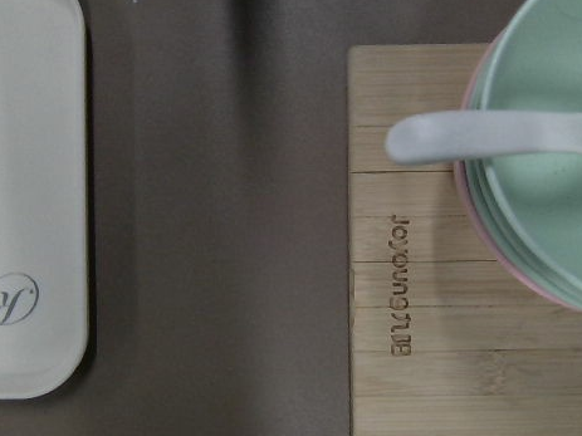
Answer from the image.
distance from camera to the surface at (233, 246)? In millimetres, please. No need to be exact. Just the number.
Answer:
300
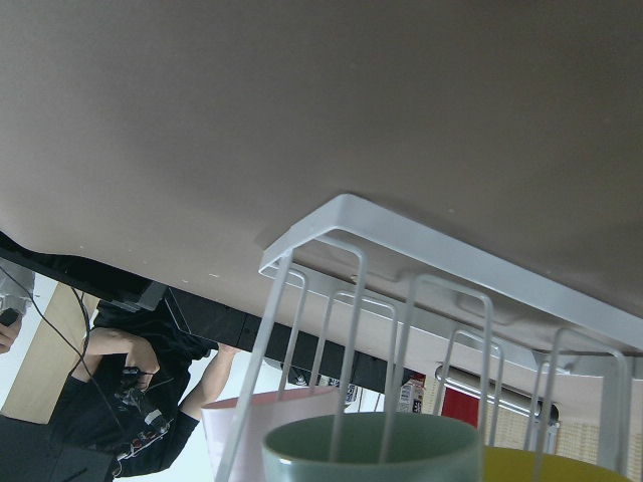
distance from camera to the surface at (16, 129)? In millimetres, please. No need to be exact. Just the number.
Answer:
207
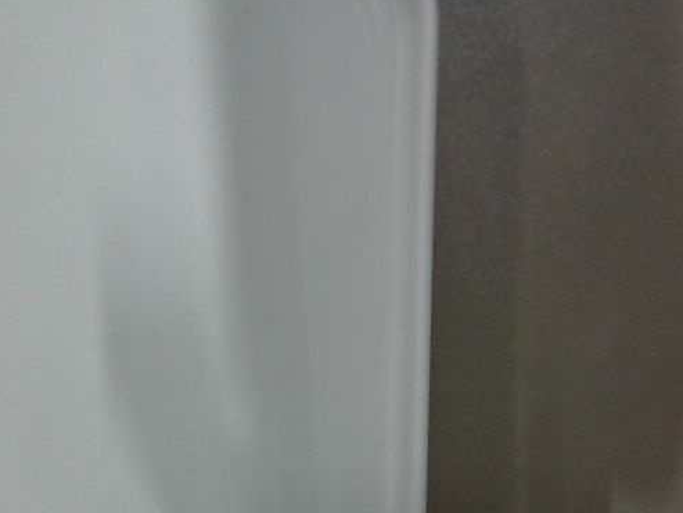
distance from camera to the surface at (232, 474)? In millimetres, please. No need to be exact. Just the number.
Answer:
157
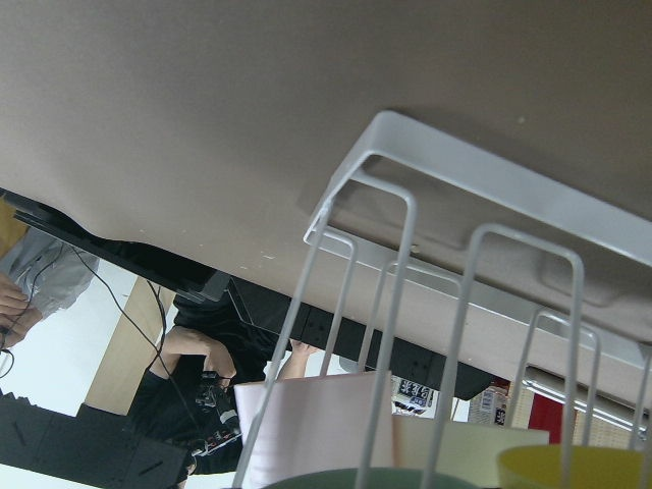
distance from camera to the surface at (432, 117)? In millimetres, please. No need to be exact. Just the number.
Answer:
137
